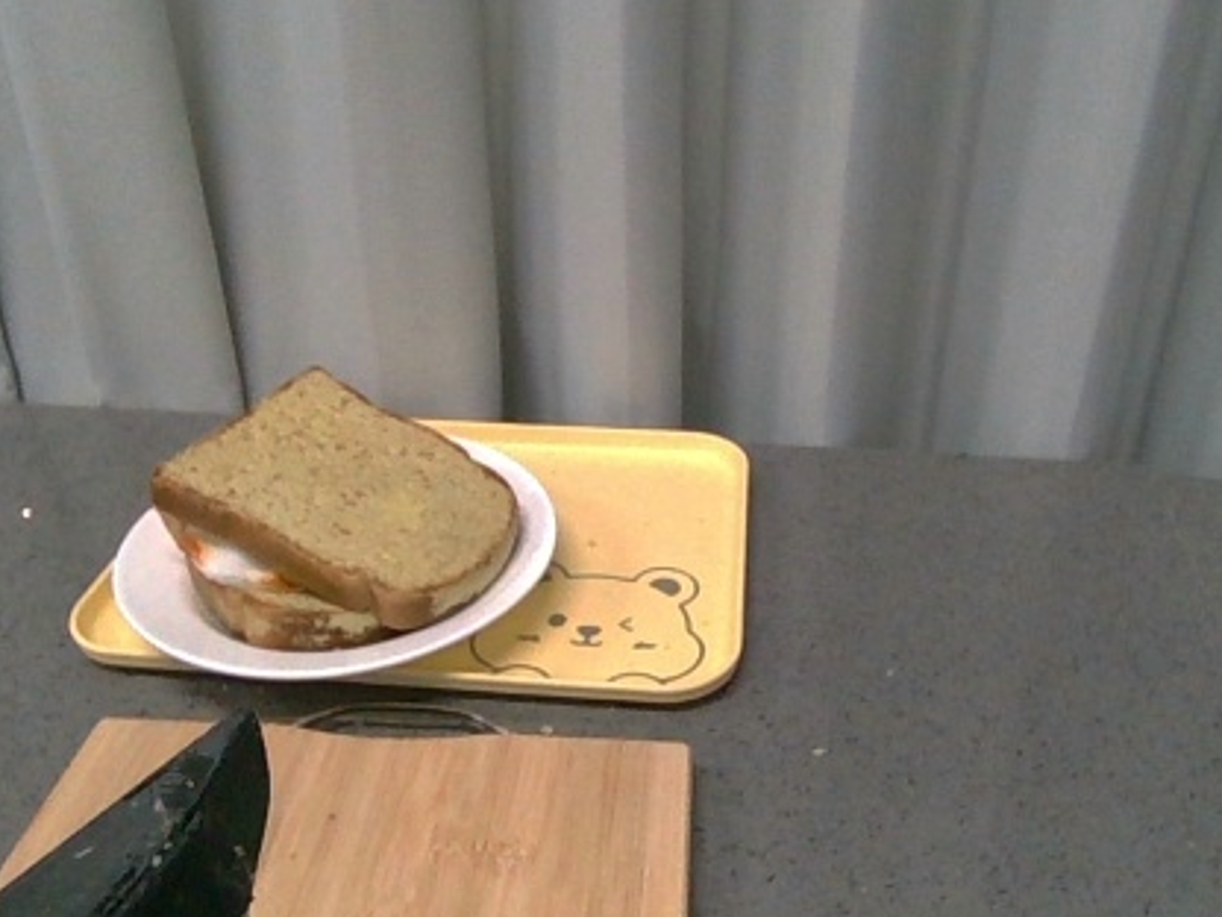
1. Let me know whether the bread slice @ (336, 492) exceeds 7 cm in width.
yes
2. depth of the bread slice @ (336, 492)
52.0 cm
